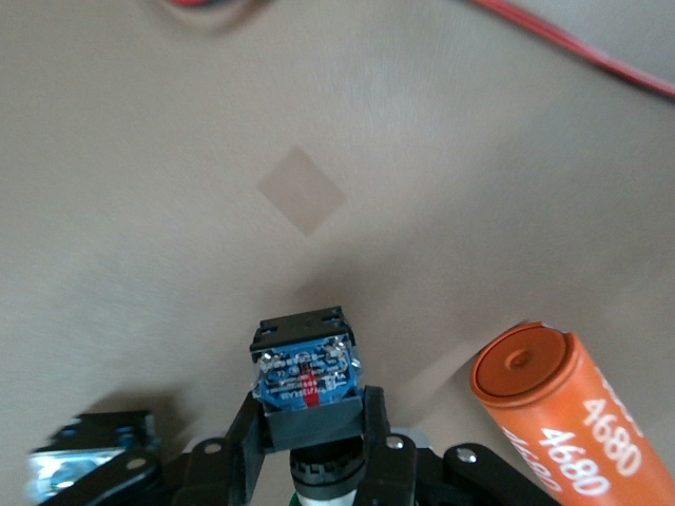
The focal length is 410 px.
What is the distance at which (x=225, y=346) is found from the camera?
17.7cm

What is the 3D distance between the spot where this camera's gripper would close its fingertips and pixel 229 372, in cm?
4.3

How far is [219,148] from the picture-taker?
0.163 metres

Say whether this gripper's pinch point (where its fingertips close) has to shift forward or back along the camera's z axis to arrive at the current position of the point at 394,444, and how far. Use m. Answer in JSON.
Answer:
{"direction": "back", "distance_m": 0.048}

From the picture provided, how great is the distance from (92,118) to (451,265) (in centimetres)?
15.7

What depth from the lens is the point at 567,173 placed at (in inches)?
6.77

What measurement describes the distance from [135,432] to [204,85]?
0.472 ft

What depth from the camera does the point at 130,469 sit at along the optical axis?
0.342 feet

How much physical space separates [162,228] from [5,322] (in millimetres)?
79

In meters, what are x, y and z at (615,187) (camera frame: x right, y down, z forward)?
(0.118, -0.030, 0.174)

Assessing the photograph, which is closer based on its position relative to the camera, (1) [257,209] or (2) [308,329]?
(2) [308,329]

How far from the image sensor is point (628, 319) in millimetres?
185

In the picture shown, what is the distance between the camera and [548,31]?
16.1 centimetres

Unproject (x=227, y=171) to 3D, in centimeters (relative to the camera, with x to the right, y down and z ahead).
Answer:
(-4.6, -3.5, 16.5)

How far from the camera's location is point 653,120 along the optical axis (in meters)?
0.170

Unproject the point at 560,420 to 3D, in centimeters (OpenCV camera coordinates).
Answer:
(7.9, 5.9, 14.6)

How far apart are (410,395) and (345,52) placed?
0.149 m

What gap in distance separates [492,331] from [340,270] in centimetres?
7.4

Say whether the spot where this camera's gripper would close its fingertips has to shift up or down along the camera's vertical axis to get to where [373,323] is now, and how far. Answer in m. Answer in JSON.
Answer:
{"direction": "up", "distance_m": 0.034}

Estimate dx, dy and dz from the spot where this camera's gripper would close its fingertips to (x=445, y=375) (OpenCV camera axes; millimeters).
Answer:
(58, -8, 21)

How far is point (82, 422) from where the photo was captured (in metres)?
0.174

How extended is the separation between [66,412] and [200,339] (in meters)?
0.069

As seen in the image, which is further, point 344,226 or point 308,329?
point 344,226

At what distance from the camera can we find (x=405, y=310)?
0.179 meters

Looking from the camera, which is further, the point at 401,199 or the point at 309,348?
the point at 401,199
